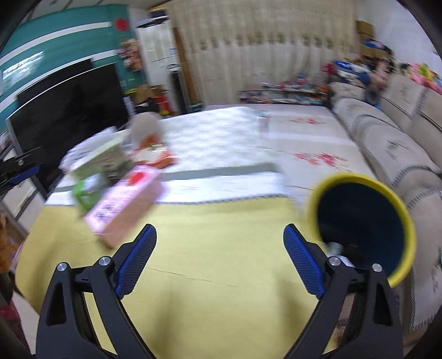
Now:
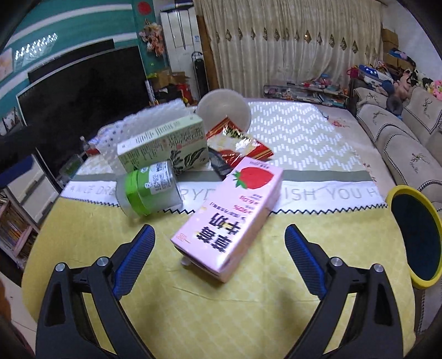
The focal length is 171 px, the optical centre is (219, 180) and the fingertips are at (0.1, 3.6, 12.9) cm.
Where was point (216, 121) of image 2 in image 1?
[141, 139]
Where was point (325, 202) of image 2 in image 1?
[203, 195]
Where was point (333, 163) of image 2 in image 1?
[233, 160]
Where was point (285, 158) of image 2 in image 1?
[188, 161]
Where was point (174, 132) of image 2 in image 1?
[104, 151]
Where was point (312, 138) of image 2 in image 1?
[225, 140]
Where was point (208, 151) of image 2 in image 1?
[131, 163]
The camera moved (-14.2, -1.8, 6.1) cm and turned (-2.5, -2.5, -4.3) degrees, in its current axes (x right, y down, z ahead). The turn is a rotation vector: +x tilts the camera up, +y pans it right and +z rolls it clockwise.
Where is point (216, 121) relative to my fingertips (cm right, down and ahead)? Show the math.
In image 1: (141, 139)
Lens distortion: too large to triangulate
Depth ≈ 28.3 cm
Right of the camera ≈ -0.6 cm
Down from the camera ≈ -10.3 cm
From the fingertips = (right, down, depth) − fingertips = (-0.6, -10.3, 28.3) − (0.1, 3.6, 12.9) = (-0.7, -13.9, 15.4) cm
Between the fingers? no
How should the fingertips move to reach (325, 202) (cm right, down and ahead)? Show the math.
In image 1: (203, 195)
Lens distortion: too large to triangulate
Depth ≈ 17.7 cm
Right of the camera ≈ 12.8 cm
Down from the camera ≈ 2.7 cm
From the fingertips = (right, down, depth) − fingertips = (12.8, 2.7, 17.7) − (0.1, 3.6, 12.9) = (12.7, -0.9, 4.8) cm
Between the fingers? no
